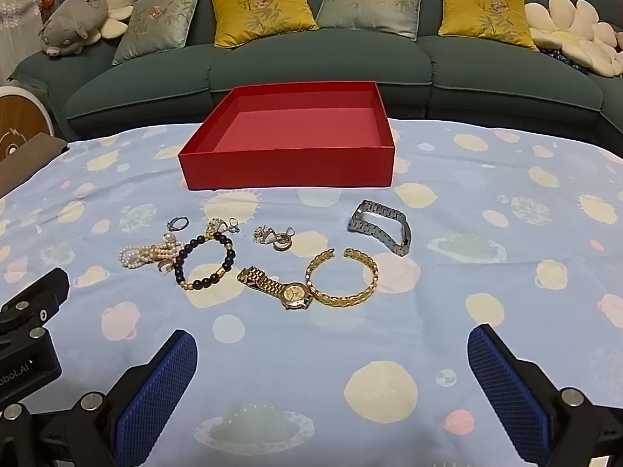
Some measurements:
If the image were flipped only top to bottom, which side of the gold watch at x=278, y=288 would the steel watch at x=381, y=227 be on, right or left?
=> Right.
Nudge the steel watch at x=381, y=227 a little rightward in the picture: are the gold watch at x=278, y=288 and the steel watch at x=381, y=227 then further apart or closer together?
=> Further apart.
